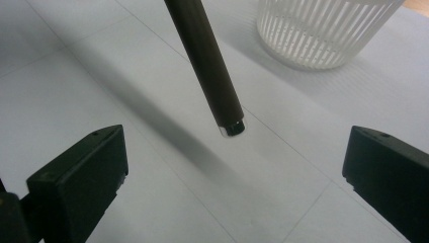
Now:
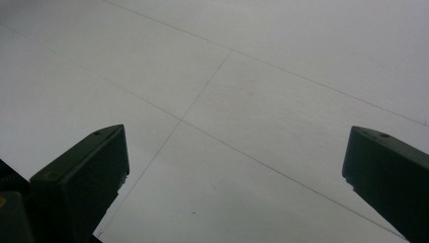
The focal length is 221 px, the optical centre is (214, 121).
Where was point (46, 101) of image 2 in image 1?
hidden
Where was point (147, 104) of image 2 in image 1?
[219, 228]
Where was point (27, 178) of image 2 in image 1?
out of view
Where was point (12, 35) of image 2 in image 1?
[85, 77]
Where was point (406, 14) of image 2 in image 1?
out of view
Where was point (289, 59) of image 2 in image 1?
hidden
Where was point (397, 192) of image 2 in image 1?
on the gripper
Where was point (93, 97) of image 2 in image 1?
[156, 193]
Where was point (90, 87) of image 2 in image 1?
[155, 177]
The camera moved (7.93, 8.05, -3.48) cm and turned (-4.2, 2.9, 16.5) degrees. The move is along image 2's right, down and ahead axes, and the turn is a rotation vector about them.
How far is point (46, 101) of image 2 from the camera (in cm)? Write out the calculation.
Same point in image 1: hidden, so can't triangulate
Estimated depth: about 21.6 cm
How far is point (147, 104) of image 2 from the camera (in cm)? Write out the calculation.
Same point in image 1: (219, 228)
Lens distortion: small
With the camera's turn undone = (219, 228) rotated by (4.2, -2.9, -16.5) degrees = (235, 205)
Disparity in y = 205 - 104 = 101 px
Pixels from centre = 205 - 121 = 84 px
Depth = (focal length * move down - pixels from centre * move ahead) / disparity = (221 * 8.05 - 84 * (-3.48)) / 101 = (1779.05 - (-292.32)) / 101 = 2071.37 / 101 = 20.5 cm
